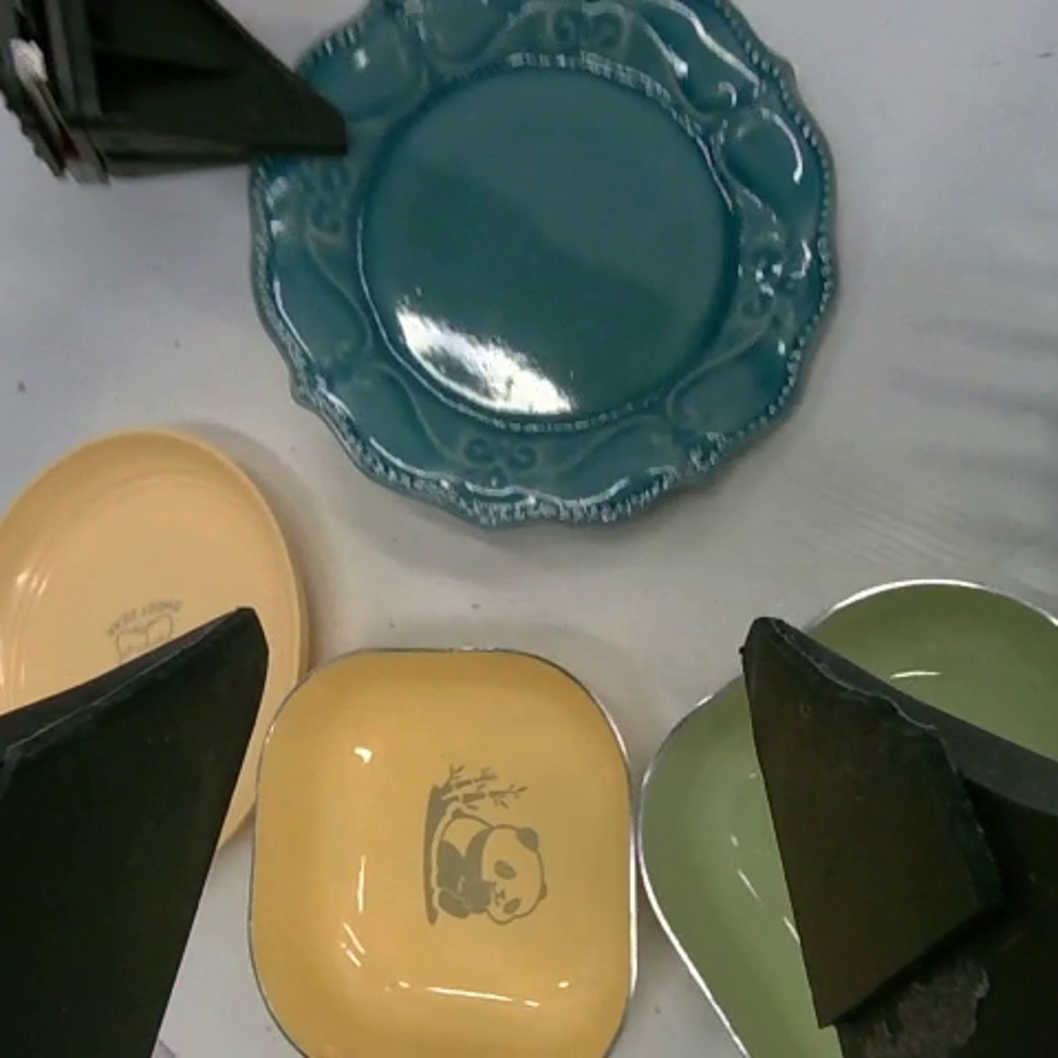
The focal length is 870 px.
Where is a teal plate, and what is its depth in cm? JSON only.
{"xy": [574, 362], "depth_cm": 32.6}
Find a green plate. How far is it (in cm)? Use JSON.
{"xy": [966, 649], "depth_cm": 25.6}
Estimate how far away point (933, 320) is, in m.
0.29
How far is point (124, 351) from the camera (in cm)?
43.0
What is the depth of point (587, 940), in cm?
29.5
